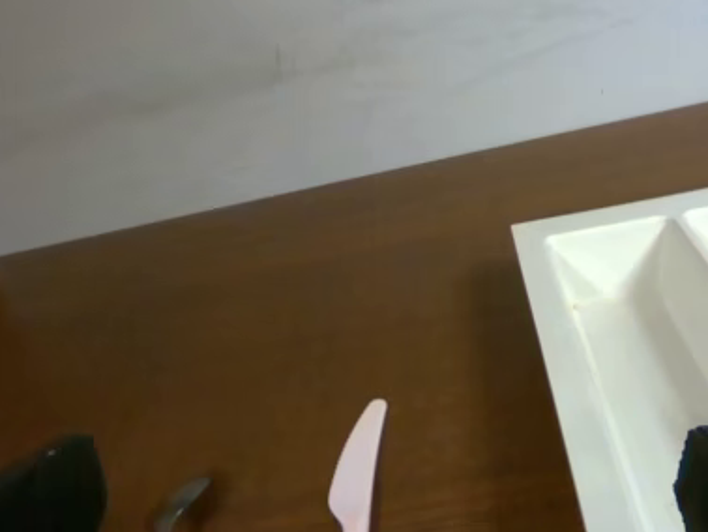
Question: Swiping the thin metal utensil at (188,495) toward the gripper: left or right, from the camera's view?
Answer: right

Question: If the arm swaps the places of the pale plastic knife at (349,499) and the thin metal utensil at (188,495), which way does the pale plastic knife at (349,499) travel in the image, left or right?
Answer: left

